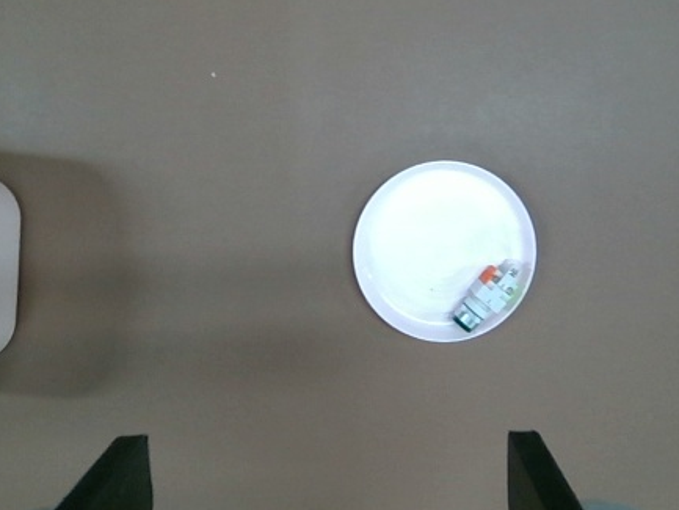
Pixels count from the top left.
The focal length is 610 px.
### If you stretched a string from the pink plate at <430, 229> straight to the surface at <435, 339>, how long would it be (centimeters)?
About 11.3 centimeters

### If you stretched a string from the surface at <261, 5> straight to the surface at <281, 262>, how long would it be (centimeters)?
About 26.5 centimeters

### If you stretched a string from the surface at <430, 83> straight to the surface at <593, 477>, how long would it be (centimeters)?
About 45.2 centimeters

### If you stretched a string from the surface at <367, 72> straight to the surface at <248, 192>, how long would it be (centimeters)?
About 17.4 centimeters

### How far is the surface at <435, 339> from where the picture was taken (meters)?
About 0.626 meters

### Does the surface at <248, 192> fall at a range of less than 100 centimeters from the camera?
Yes

